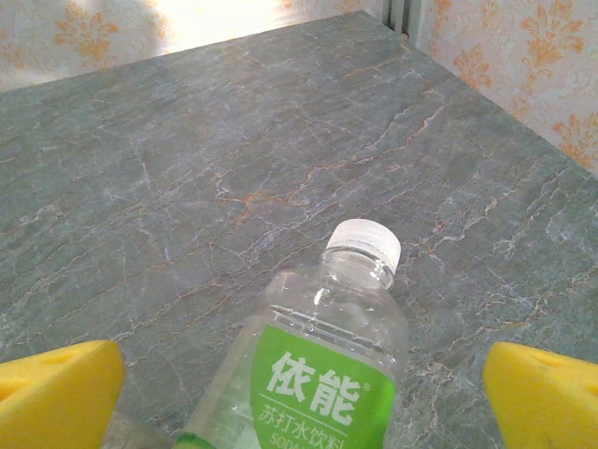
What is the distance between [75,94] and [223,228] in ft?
0.839

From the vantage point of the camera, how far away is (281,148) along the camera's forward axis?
0.270 metres

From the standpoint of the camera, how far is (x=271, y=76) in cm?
34.6

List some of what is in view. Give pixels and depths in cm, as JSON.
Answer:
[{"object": "green bottle", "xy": [327, 366], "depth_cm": 10.7}]

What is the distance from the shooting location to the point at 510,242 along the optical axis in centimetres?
19.9

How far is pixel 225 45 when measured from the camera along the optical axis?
1.322ft

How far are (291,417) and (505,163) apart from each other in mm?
218

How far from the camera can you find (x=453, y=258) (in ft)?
0.639

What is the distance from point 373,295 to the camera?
136mm

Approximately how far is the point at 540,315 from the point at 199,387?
161 mm

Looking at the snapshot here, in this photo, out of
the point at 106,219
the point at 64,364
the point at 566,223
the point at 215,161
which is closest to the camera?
the point at 64,364

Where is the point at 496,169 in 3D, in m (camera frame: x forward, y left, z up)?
(0.237, -0.127, 0.034)

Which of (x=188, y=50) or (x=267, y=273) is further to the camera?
(x=188, y=50)

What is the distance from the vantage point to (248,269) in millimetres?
201

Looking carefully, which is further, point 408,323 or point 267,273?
point 267,273

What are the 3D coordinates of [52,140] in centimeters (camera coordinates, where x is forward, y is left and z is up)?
(30.4, 21.0, 6.8)

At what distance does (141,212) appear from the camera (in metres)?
0.238

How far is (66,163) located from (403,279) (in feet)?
0.865
